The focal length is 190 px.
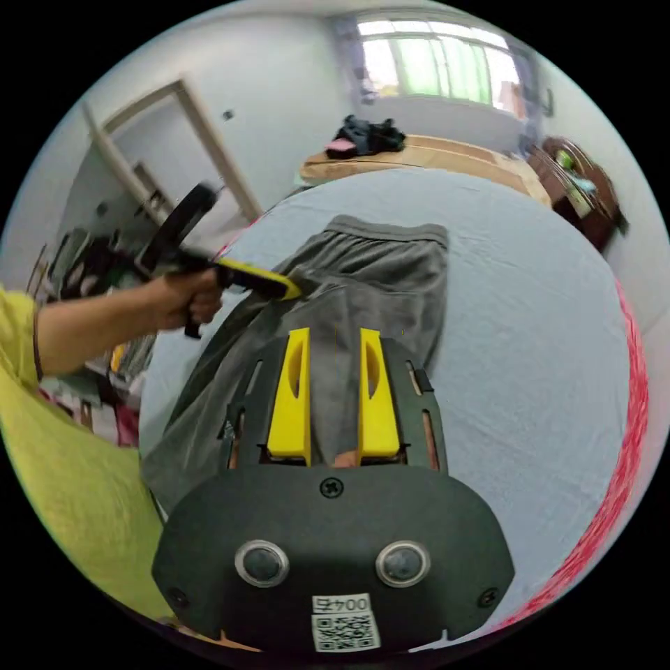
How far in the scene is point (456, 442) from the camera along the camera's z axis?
6.11 inches

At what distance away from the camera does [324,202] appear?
1.242 feet

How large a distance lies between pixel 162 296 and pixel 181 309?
0.096ft

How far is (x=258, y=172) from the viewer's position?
143.4cm

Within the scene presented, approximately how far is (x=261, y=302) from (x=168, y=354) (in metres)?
0.233

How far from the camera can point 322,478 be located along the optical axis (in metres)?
0.047

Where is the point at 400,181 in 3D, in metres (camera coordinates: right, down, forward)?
(0.158, -0.391, 0.370)

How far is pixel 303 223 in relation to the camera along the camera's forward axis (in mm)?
352

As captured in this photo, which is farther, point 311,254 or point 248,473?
point 311,254

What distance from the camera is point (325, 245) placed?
0.283 meters

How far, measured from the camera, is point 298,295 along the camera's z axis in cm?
24.3

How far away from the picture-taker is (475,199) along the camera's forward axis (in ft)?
0.980

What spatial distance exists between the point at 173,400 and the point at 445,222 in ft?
1.827

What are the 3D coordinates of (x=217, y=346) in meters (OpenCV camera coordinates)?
(-0.177, 0.008, 0.260)

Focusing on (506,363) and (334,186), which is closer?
(506,363)

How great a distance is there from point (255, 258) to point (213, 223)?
2.672m

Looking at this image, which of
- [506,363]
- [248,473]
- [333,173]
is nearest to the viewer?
[248,473]

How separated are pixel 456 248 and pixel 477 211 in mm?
156

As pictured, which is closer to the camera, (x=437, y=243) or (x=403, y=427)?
(x=403, y=427)

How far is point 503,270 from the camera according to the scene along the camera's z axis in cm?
21.6

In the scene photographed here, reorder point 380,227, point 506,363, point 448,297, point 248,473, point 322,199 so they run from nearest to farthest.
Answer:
point 248,473
point 506,363
point 448,297
point 380,227
point 322,199

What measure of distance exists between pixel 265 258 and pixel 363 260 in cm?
18.5

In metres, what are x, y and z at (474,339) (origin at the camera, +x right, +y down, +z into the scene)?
(0.160, -0.002, 0.191)
